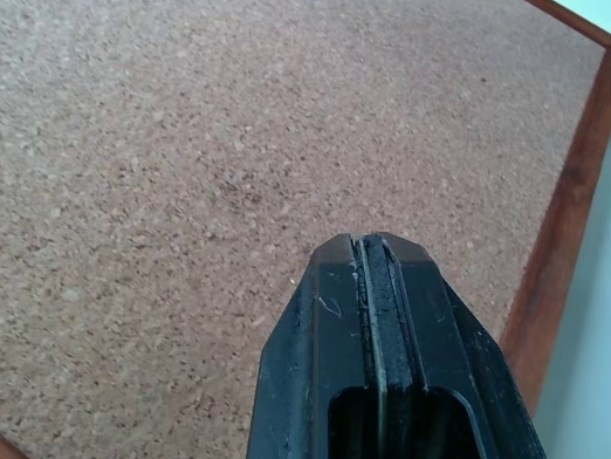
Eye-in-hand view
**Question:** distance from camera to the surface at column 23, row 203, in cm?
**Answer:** 14.6

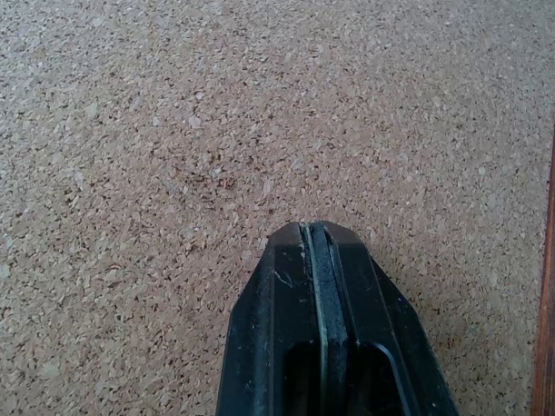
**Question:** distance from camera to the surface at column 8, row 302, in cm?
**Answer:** 9.2

